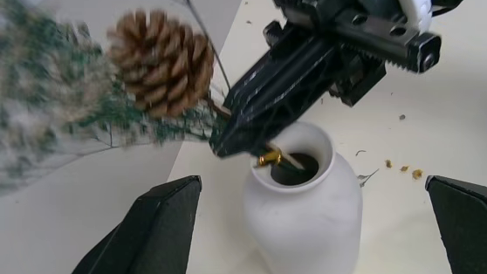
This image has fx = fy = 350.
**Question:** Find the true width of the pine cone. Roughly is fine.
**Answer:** Something like 4 cm.

